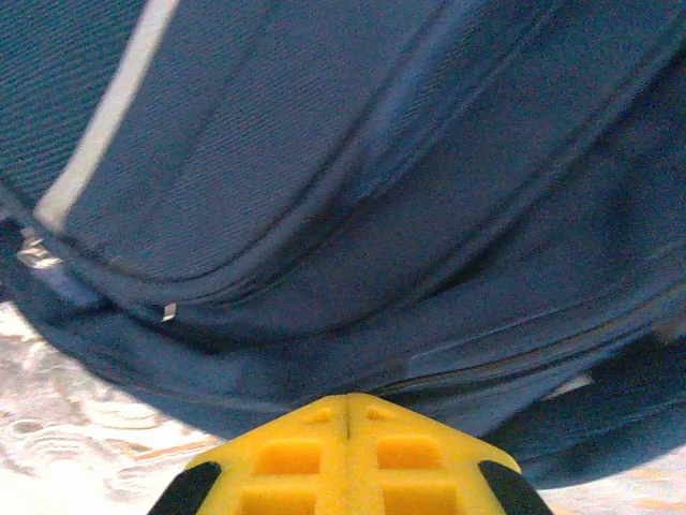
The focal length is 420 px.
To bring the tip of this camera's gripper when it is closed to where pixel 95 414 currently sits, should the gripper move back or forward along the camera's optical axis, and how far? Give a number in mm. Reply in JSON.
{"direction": "forward", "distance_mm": 74}

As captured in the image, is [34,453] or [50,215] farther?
[34,453]

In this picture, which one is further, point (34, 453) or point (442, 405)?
point (34, 453)

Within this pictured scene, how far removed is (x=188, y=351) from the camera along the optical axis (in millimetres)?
116

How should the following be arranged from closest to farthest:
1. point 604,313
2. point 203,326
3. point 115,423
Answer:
point 604,313 → point 203,326 → point 115,423

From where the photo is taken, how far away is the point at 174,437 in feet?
0.52

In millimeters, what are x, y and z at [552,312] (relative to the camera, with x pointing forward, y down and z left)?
(92, 12, -46)

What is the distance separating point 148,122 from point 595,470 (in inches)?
5.52

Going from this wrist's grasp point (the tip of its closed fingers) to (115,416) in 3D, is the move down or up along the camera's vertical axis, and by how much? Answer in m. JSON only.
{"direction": "down", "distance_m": 0.028}

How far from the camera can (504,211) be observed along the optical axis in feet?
0.32

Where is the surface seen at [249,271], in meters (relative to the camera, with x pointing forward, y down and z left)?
(0.097, 0.003, 0.022)

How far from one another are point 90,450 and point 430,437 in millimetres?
157

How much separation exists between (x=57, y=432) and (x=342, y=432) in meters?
0.16

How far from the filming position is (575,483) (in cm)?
11.1

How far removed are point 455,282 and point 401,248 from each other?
16 millimetres

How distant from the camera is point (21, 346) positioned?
0.597ft

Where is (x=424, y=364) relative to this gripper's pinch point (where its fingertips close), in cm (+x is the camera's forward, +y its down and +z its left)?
(0.4, -1.1, -1.8)

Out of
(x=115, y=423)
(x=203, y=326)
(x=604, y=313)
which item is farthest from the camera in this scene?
(x=115, y=423)

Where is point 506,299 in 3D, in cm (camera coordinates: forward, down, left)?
(9.5, 1.0, -3.7)

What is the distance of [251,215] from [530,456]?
0.309ft

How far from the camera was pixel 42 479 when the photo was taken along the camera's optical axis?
0.17m

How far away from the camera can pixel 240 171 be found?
91mm

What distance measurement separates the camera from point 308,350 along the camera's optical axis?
109 millimetres

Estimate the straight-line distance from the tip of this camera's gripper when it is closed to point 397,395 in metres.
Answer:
0.01

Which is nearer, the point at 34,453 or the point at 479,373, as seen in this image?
the point at 479,373

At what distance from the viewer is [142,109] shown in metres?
0.09

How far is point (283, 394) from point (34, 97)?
9.5 cm
